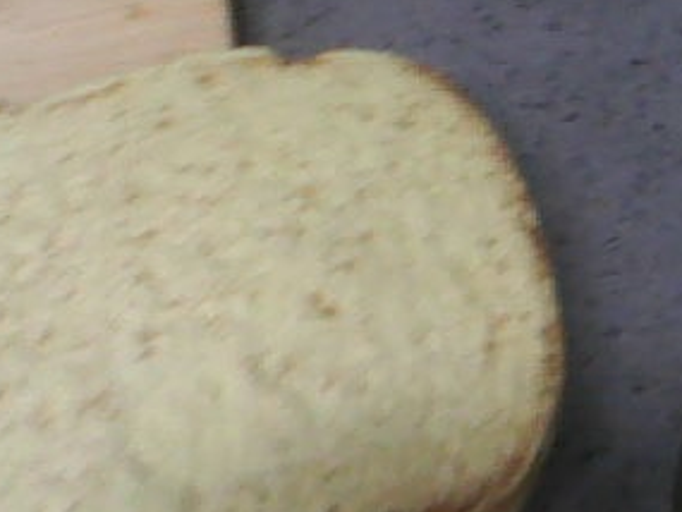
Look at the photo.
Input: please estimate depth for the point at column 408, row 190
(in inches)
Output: Roughly 9.7 inches from the viewpoint.
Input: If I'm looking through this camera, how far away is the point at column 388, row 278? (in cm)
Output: Maybe 23.7 centimeters.
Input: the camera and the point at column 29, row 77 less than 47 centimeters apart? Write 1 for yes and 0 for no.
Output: 1
